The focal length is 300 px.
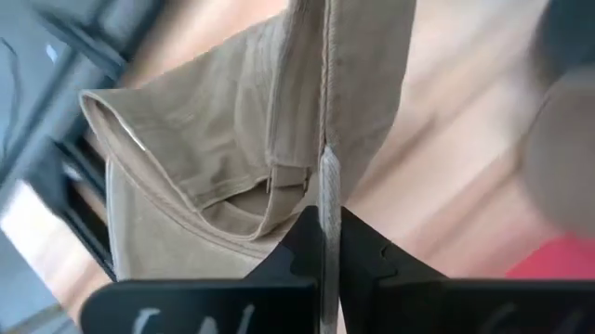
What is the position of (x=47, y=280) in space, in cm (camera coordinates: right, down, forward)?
(-29.8, 13.1, 35.2)

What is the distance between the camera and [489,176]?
0.771 feet

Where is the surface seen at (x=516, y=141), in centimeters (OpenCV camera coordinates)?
(16.6, -2.2, 22.9)

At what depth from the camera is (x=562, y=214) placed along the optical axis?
224mm

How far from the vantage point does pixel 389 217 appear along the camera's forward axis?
256mm

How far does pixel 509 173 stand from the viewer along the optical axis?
0.759ft

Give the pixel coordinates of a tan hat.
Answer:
[214, 158]

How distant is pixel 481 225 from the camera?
0.238 m

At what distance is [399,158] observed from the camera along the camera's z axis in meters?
0.252

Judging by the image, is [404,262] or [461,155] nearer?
[404,262]

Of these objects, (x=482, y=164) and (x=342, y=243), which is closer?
(x=342, y=243)

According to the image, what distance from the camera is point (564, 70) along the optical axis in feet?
0.680

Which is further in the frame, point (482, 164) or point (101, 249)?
point (101, 249)

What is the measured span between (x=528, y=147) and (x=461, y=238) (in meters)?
0.087

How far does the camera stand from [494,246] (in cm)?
23.6

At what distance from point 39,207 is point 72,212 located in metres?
0.047

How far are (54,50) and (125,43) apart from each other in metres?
0.068

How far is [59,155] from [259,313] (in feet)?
1.249
